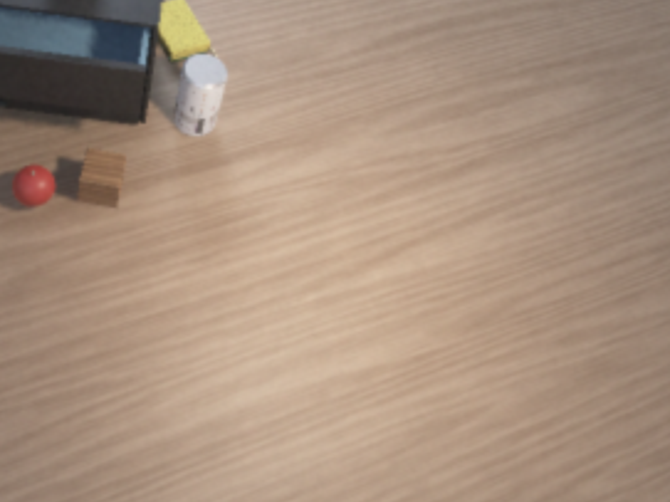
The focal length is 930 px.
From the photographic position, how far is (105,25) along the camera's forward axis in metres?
1.304

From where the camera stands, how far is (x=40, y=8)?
1.159 m

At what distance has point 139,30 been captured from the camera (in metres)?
1.315

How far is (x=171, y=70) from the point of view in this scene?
1.442 metres

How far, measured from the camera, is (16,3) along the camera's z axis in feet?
3.781

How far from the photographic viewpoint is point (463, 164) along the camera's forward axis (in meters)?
1.492

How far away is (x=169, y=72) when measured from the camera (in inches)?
56.62

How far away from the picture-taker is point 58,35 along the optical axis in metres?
1.274
